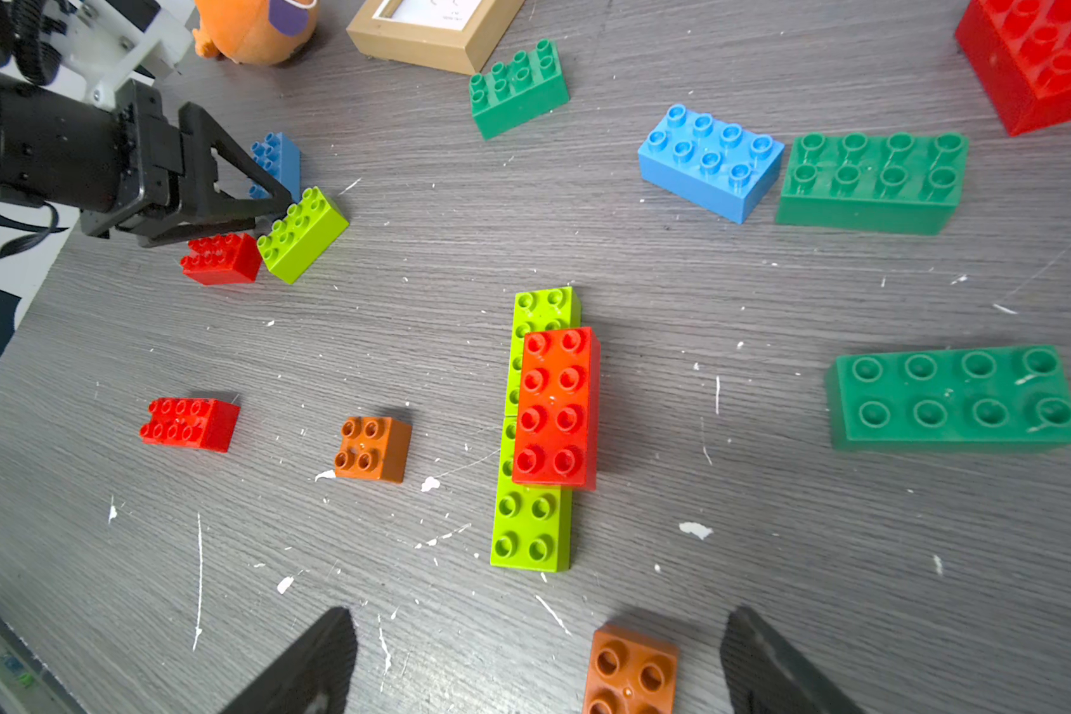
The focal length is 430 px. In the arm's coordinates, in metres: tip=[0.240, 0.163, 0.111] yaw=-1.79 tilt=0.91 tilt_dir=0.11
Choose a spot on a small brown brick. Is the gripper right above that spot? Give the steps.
Small brown brick: at (629, 688)
Where the gripper would land: (637, 598)
Error right in the image ≈ -0.001 m
Error up in the image ≈ -0.027 m
Image right, in the arm's axes = (cos(yaw), sin(yaw)) = (cos(-1.79), sin(-1.79)) = (-0.217, -0.976)
Image up, in the arm's axes = (-sin(yaw), cos(yaw)) = (0.976, -0.217)
Move = error right × image right + error up × image up = -0.001 × (-0.217, -0.976) + (-0.027) × (0.976, -0.217) = (-0.026, 0.007) m
Target = tip + move = (0.240, 0.163) + (-0.026, 0.007) = (0.214, 0.170) m
Length of the move = √((-0.026)² + 0.007²) = 0.027 m
Lined up (within 0.02 m)? 0.027 ≥ 0.02, so no
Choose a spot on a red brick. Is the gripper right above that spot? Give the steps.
Red brick: at (556, 408)
Where the gripper would land: (637, 598)
Error right in the image ≈ -0.022 m
Error up in the image ≈ 0.070 m
Image right, in the arm's axes = (cos(yaw), sin(yaw)) = (cos(-1.79), sin(-1.79)) = (-0.217, -0.976)
Image up, in the arm's axes = (-sin(yaw), cos(yaw)) = (0.976, -0.217)
Move = error right × image right + error up × image up = -0.022 × (-0.217, -0.976) + 0.070 × (0.976, -0.217) = (0.073, 0.006) m
Target = tip + move = (0.240, 0.163) + (0.073, 0.006) = (0.313, 0.169) m
Length of the move = √(0.073² + 0.006²) = 0.073 m
Lined up (within 0.02 m)? 0.073 ≥ 0.02, so no
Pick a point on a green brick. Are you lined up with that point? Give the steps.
Green brick: at (871, 184)
Where the gripper would land: (637, 598)
Error right in the image ≈ 0.113 m
Error up in the image ≈ 0.153 m
Image right, in the arm's axes = (cos(yaw), sin(yaw)) = (cos(-1.79), sin(-1.79)) = (-0.217, -0.976)
Image up, in the arm's axes = (-sin(yaw), cos(yaw)) = (0.976, -0.217)
Move = error right × image right + error up × image up = 0.113 × (-0.217, -0.976) + 0.153 × (0.976, -0.217) = (0.125, -0.143) m
Target = tip + move = (0.240, 0.163) + (0.125, -0.143) = (0.365, 0.020) m
Length of the move = √(0.125² + (-0.143)²) = 0.190 m
Lined up (within 0.02 m)? 0.190 ≥ 0.02, so no
